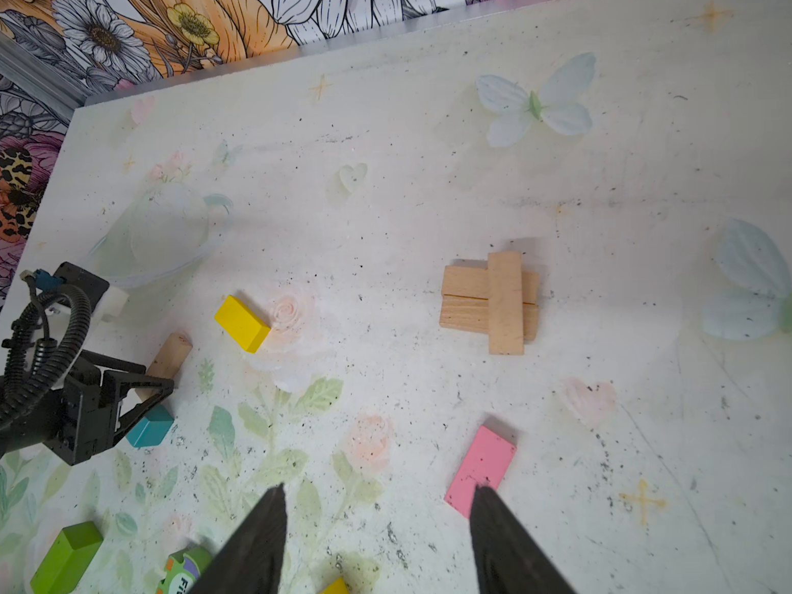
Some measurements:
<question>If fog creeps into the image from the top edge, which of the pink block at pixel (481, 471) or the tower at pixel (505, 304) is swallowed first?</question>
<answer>the tower</answer>
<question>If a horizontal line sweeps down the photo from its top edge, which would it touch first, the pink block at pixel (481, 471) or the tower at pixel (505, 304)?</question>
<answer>the tower</answer>
